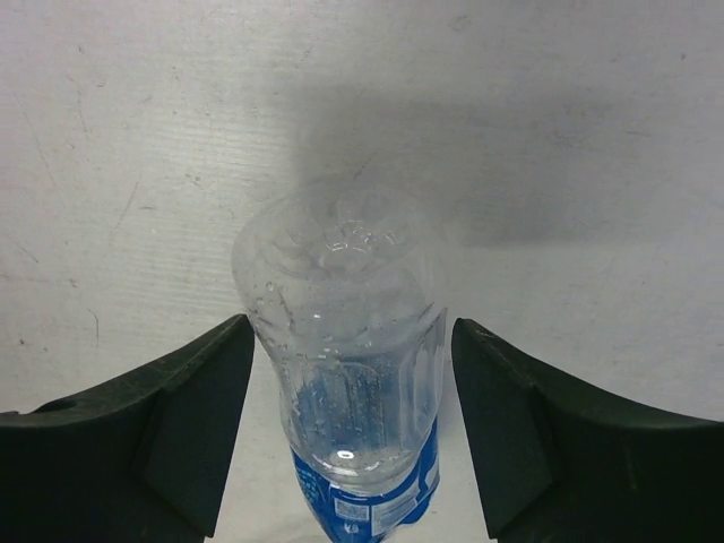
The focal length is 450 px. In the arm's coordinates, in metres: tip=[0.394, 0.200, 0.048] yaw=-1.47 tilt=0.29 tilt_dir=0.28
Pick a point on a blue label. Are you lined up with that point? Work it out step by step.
Blue label: pixel (351, 517)
Where the gripper would land: (356, 271)
Gap right in the picture ≈ 0.001 m
Gap up in the picture ≈ -0.078 m
Picture right, in the arm's axes = (cos(yaw), sin(yaw)) = (cos(-1.47), sin(-1.47)) = (0.101, -0.995)
Picture up, in the arm's axes = (-sin(yaw), cos(yaw)) = (0.995, 0.101)
Move = gap right × picture right + gap up × picture up = 0.001 × (0.101, -0.995) + (-0.078) × (0.995, 0.101) = (-0.078, -0.009) m
New position = tip + move = (0.394, 0.200) + (-0.078, -0.009) = (0.316, 0.191) m
Distance to move = √((-0.078)² + (-0.009)²) = 0.079 m
Lined up (within 0.02 m)? 0.079 ≥ 0.02, so no
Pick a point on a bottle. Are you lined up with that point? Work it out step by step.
Bottle: pixel (337, 277)
Where the gripper would land: (356, 271)
Gap right in the picture ≈ -0.007 m
Gap up in the picture ≈ -0.002 m
Picture right, in the arm's axes = (cos(yaw), sin(yaw)) = (cos(-1.47), sin(-1.47)) = (0.101, -0.995)
Picture up, in the arm's axes = (-sin(yaw), cos(yaw)) = (0.995, 0.101)
Move = gap right × picture right + gap up × picture up = -0.007 × (0.101, -0.995) + (-0.002) × (0.995, 0.101) = (-0.003, 0.007) m
New position = tip + move = (0.394, 0.200) + (-0.003, 0.007) = (0.391, 0.207) m
Distance to move = √((-0.003)² + 0.007²) = 0.008 m
Lined up (within 0.02 m)? 0.008 < 0.02, so yes
